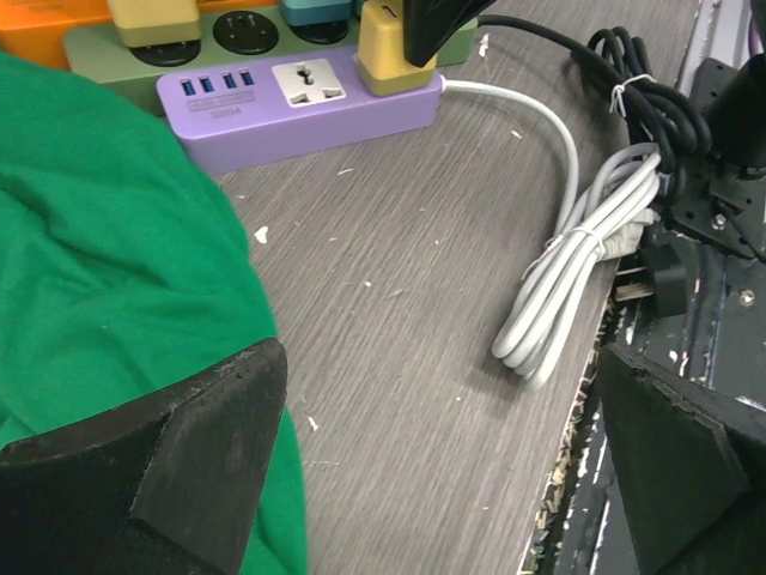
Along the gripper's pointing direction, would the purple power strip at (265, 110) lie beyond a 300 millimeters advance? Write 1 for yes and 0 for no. 0
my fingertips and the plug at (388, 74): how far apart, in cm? Around 19.8 centimeters to the plug at (388, 74).
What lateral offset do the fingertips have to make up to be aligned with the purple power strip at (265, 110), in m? About 0.097 meters to the left, I think.
